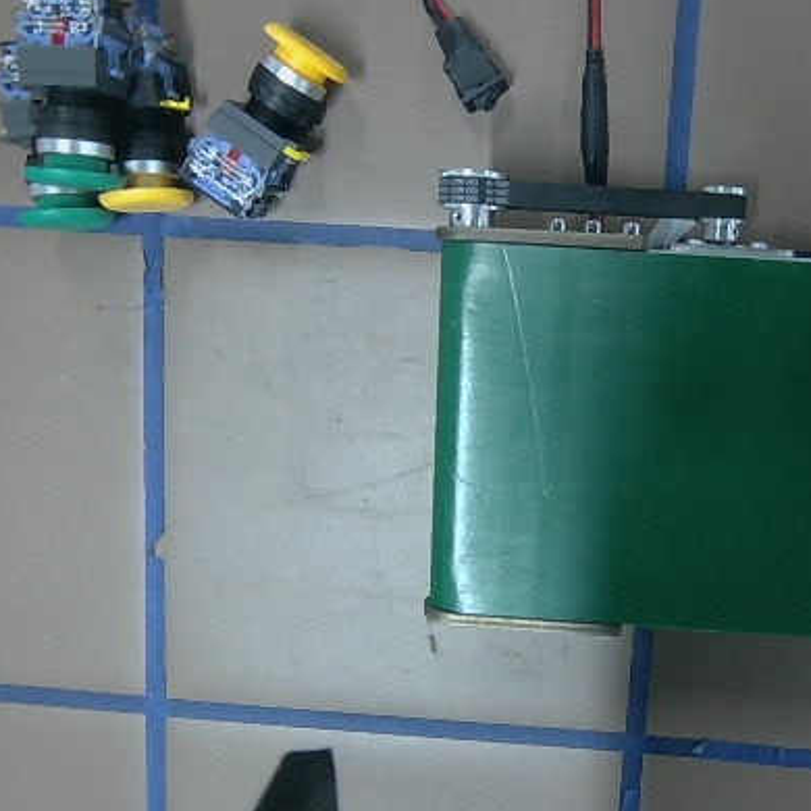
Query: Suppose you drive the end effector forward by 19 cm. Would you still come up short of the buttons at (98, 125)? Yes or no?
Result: Yes.
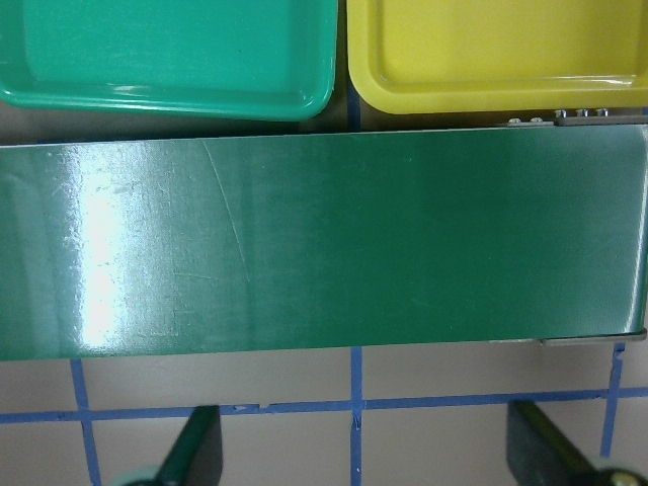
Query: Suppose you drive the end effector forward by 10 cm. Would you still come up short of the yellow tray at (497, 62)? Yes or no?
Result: Yes.
